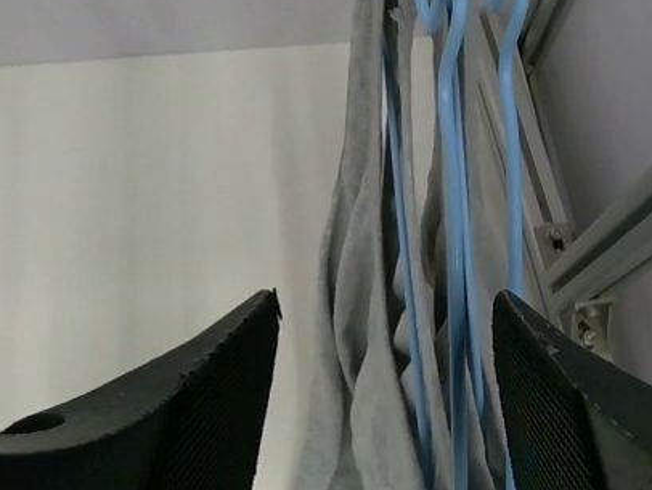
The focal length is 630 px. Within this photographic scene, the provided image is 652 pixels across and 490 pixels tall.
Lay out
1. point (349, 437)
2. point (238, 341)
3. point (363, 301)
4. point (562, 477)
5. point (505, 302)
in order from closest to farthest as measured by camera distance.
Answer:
point (562, 477) → point (238, 341) → point (505, 302) → point (363, 301) → point (349, 437)

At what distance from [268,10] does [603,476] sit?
0.600 metres

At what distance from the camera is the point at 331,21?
0.632m

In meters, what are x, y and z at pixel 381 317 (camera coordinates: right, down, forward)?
(0.028, 0.035, 0.312)

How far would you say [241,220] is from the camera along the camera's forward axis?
0.598 meters

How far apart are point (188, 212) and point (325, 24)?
9.17 inches

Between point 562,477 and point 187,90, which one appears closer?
point 562,477

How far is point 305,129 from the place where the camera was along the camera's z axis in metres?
0.629

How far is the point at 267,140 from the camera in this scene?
62.5 centimetres

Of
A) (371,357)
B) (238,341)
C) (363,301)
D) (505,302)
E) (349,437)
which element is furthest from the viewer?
(349,437)

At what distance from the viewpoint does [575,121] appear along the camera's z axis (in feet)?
1.987

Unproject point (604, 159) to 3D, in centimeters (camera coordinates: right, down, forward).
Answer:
(25.7, -7.8, 55.3)

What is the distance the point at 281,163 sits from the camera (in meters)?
0.617

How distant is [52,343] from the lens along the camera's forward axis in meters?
0.563

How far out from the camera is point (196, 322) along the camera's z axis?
56.6 cm

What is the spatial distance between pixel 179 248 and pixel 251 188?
3.38 inches

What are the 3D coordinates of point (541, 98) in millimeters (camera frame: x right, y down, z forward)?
(242, -164, 677)

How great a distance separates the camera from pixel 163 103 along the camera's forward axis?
0.640 meters

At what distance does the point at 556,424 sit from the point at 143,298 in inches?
20.50

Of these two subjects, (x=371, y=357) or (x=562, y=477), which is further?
(x=371, y=357)

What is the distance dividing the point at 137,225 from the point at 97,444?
552 millimetres

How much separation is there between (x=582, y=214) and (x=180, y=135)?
398 millimetres
